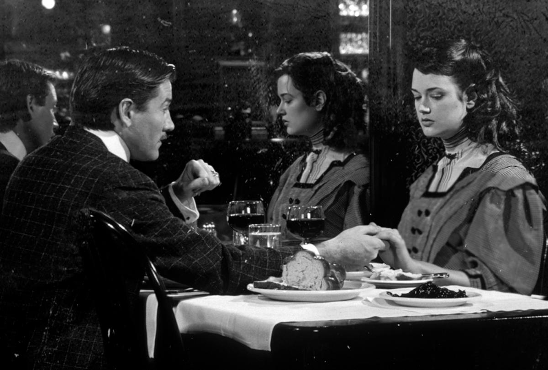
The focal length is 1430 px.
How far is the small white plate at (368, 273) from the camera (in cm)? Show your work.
Endpoints: (346, 279), (386, 264)
True size ~ 14.0 cm
Size in the image = sqrt((386 - 346)**2 + (279 - 264)**2) = 43 px
Depth = focal length * true size / size in the image = 1430 * 14.0 / 43 = 465.6 cm
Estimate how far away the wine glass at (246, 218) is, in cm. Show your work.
Endpoints: (243, 200), (243, 245)
True size ~ 15.6 cm
Size in the image = 245 - 200 = 45 px
Depth = focal length * true size / size in the image = 1430 * 15.6 / 45 = 495.7 cm
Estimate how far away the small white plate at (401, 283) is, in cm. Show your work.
Endpoints: (361, 280), (431, 281)
True size ~ 20.8 cm
Size in the image = sqrt((431 - 361)**2 + (281 - 280)**2) = 70 px
Depth = focal length * true size / size in the image = 1430 * 20.8 / 70 = 424.9 cm
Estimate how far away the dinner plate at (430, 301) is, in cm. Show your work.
Endpoints: (380, 297), (481, 296)
True size ~ 23.9 cm
Size in the image = sqrt((481 - 380)**2 + (297 - 296)**2) = 101 px
Depth = focal length * true size / size in the image = 1430 * 23.9 / 101 = 338.4 cm
